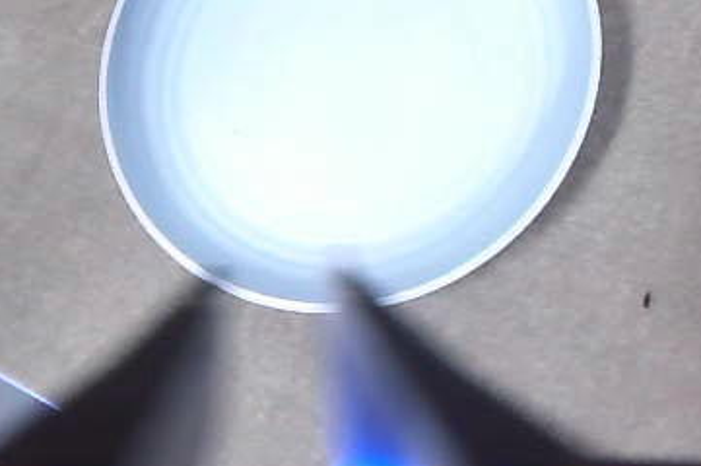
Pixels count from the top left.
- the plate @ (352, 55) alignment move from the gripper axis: right: 1.2 inches, down: 1.4 inches
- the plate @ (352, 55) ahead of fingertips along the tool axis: 9.7 inches
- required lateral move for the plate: right
